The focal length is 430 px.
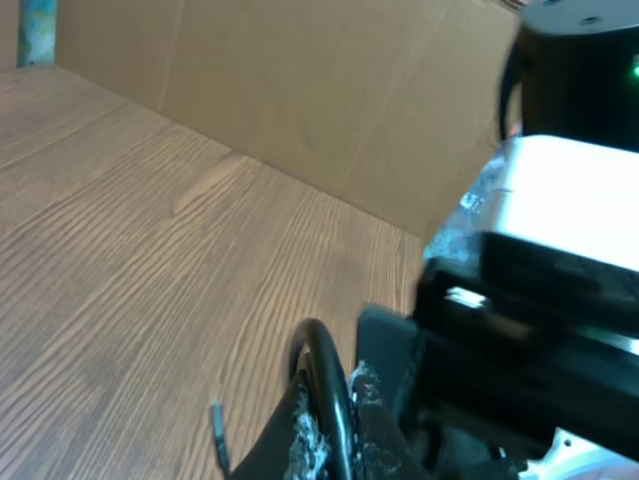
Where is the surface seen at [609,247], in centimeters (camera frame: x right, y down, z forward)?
(5.3, 0.1, 7.7)

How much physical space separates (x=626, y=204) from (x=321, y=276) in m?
0.602

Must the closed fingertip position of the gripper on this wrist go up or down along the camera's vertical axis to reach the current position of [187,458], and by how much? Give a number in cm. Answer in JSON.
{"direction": "down", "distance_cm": 16.7}

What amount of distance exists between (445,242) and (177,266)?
540 millimetres

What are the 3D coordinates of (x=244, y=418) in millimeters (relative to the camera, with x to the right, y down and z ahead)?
(-78, 185, 454)

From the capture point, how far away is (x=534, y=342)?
12.4cm

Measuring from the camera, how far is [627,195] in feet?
0.256

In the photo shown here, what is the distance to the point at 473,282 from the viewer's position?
135 mm

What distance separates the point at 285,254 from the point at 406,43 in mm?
393

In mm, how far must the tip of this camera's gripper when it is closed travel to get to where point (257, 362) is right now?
438

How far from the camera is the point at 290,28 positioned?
71.7 cm

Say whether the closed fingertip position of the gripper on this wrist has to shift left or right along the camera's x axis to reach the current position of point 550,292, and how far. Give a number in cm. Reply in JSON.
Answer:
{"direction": "right", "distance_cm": 5.3}

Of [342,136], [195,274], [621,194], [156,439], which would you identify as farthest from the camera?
[342,136]

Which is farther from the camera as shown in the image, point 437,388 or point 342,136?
point 342,136

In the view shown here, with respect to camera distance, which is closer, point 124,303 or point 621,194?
point 621,194

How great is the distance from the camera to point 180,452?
0.405 metres

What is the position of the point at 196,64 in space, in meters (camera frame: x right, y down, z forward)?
(-0.219, -0.313, 0.782)

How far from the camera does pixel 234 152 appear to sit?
0.850m

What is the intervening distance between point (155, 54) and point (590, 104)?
0.814m

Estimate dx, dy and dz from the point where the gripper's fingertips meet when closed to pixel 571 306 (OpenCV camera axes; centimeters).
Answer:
(6.1, -1.7, 1.2)

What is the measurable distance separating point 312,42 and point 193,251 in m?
0.398

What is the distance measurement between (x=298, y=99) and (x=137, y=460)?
0.607 m

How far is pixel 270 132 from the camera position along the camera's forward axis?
2.706ft

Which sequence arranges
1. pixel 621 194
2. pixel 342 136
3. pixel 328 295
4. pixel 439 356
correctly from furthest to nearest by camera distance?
pixel 342 136
pixel 328 295
pixel 439 356
pixel 621 194

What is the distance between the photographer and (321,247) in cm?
73.1

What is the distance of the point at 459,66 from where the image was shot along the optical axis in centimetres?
69.6

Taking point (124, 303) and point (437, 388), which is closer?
point (437, 388)
